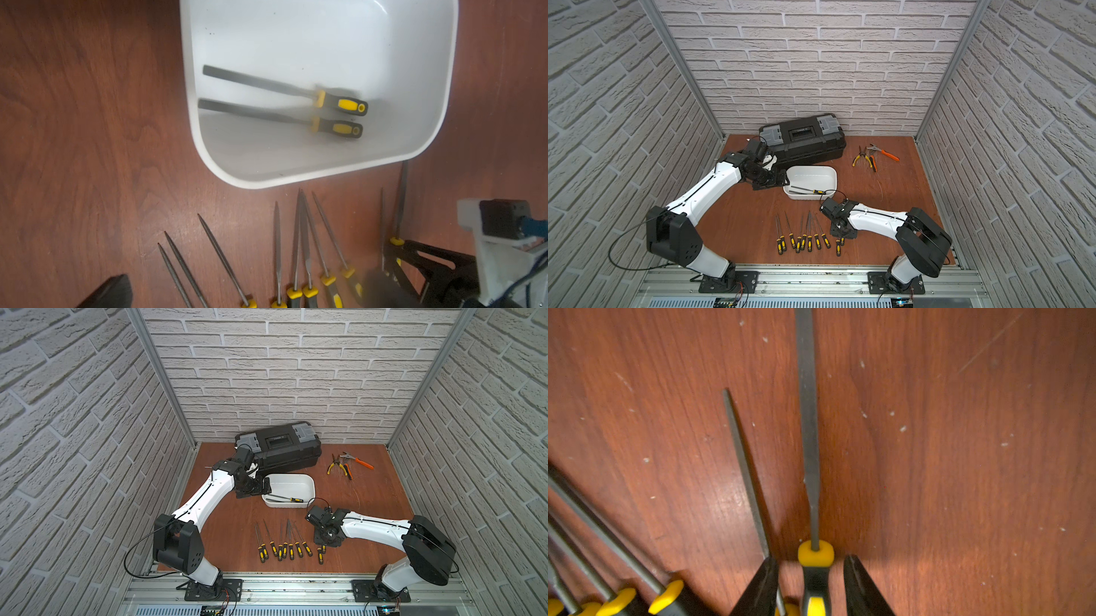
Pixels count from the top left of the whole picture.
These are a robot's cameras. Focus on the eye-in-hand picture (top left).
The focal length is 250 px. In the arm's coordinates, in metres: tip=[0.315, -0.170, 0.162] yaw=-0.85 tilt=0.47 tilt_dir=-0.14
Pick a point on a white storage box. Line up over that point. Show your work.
White storage box: at (185, 25)
Going straight down, the gripper lands at: (190, 170)
Offset right in the picture ≈ -0.009 m
Offset up in the picture ≈ 0.104 m
Picture right, in the arm's axes = (cos(yaw), sin(yaw)) = (cos(-0.85), sin(-0.85)) = (0.660, -0.751)
Picture up, in the arm's axes = (-sin(yaw), cos(yaw)) = (0.751, 0.660)
Move = offset right × picture right + offset up × picture up = -0.009 × (0.660, -0.751) + 0.104 × (0.751, 0.660) = (0.072, 0.075) m
Target = tip + move = (0.315, -0.170) + (0.072, 0.075) = (0.387, -0.095) m
Distance to move = √(0.072² + 0.075²) = 0.104 m
Lined up already (within 0.02 m)? 0.104 ≥ 0.02, so no
